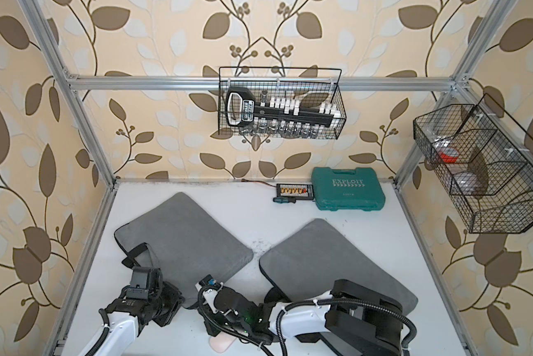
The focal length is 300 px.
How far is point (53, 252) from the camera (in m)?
0.91
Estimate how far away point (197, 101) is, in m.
1.00
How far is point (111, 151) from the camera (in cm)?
116.4
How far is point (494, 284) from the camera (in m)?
0.82
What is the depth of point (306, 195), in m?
1.17
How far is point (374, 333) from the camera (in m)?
0.49
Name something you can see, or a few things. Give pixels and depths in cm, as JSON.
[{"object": "red item in basket", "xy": [448, 154], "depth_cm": 82.3}, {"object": "black screwdriver bit set", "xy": [286, 193], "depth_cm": 117.3}, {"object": "green plastic tool case", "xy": [360, 189], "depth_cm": 114.3}, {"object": "black socket holder rail", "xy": [241, 110], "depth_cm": 86.8}]
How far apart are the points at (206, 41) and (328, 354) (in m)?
0.93
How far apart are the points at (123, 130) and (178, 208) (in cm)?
34.2
